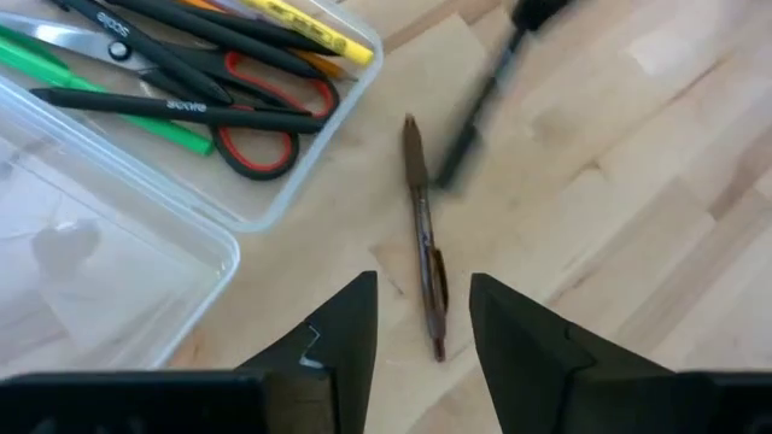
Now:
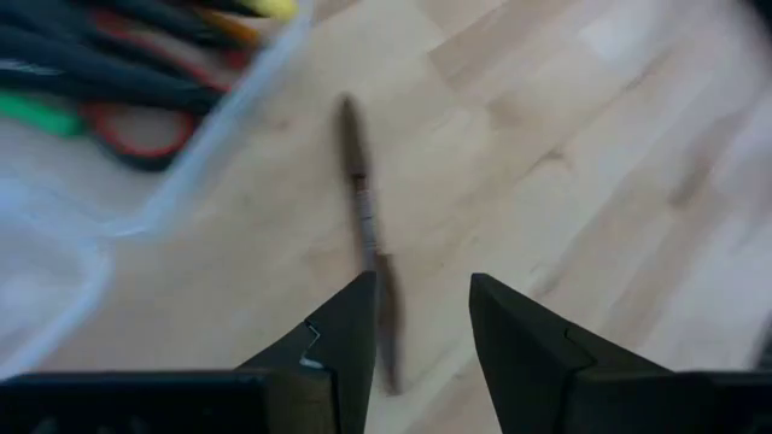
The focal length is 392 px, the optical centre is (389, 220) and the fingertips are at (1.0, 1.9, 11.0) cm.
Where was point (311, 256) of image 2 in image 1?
[379, 250]
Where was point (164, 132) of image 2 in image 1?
[272, 150]
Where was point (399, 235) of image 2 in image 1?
[452, 234]
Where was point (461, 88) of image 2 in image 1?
[508, 107]
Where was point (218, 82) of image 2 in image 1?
[312, 109]
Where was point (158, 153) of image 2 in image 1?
[270, 168]
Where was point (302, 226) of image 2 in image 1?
[374, 225]
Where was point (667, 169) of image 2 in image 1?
[710, 177]
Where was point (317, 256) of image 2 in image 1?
[385, 250]
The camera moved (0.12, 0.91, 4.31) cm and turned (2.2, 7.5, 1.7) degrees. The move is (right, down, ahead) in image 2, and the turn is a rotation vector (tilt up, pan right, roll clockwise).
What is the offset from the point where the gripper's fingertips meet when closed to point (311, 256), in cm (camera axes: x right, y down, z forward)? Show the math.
In image 1: (379, 250)
Lens distortion: small
Without the rotation = (379, 250) rotated by (-2.2, -7.5, -1.7) degrees = (328, 267)
Disparity in x = 328 − 311 = 17 px
Pixels from centre = 328 − 389 = -61 px
Depth = (focal length × move right − pixels from centre × move ahead) ÷ disparity = (392 × 0.12 − (-61) × 4.31) ÷ 17 = (47.04 − (-262.91)) ÷ 17 = 309.95 ÷ 17 = 18.2 cm
Right of the camera = (x − centre x) × depth ÷ focal length = (311 − 389) × 18.2 ÷ 392 = -3.6 cm
Down from the camera = (y − centre y) × depth ÷ focal length = (256 − 220) × 18.2 ÷ 392 = 1.7 cm
Offset = (right, down, depth) − fingertips = (-3.6, 1.7, 18.2) − (1.0, 1.9, 11.0) = (-4.6, -0.2, 7.2) cm
Would the fingertips close on that exact spot? no
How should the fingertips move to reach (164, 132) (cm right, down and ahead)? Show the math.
In image 1: (272, 150)
Lens distortion: small
Without the rotation = (272, 150) rotated by (-2.2, -7.5, -1.7) degrees = (212, 167)
Disparity in x = 212 − 164 = 48 px
Pixels from centre = 212 − 389 = -177 px
Depth = (focal length × move right − pixels from centre × move ahead) ÷ disparity = (392 × 0.12 − (-177) × 4.31) ÷ 48 = (47.04 − (-762.87)) ÷ 48 = 809.91 ÷ 48 = 16.9 cm
Right of the camera = (x − centre x) × depth ÷ focal length = (164 − 389) × 16.9 ÷ 392 = -9.7 cm
Down from the camera = (y − centre y) × depth ÷ focal length = (132 − 220) × 16.9 ÷ 392 = -3.8 cm
Offset = (right, down, depth) − fingertips = (-9.7, -3.8, 16.9) − (1.0, 1.9, 11.0) = (-10.7, -5.7, 5.9) cm
Would the fingertips close on that exact spot? no
